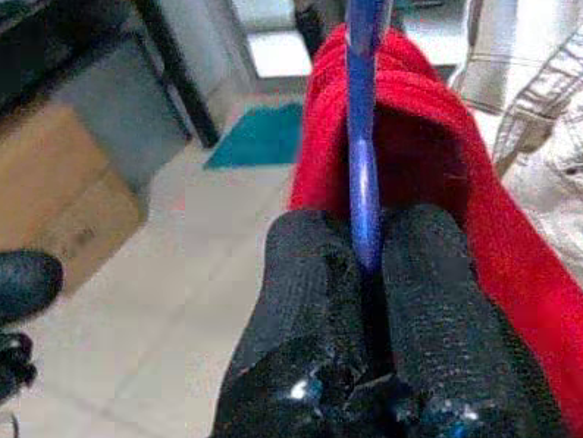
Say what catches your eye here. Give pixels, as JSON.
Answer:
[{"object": "blue hanger", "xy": [369, 56]}]

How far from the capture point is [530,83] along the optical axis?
18.03 inches

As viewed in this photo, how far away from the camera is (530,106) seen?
46.7 cm

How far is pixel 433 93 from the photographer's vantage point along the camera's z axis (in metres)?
0.101

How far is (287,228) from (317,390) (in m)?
0.032

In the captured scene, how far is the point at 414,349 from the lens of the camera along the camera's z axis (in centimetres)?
6.3

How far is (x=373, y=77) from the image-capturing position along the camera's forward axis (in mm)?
84

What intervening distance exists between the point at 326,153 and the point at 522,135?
1.430ft

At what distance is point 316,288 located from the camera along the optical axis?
0.234 ft

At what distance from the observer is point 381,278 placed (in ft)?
0.267

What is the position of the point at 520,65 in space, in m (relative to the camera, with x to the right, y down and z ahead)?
(0.240, -0.162, 0.602)

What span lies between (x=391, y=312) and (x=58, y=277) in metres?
0.139

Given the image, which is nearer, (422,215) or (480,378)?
(480,378)

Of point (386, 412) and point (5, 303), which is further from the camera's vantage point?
point (5, 303)

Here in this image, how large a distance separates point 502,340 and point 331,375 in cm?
1.9

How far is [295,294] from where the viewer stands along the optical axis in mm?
71

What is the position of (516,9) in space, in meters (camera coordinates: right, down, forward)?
(0.233, -0.217, 0.590)
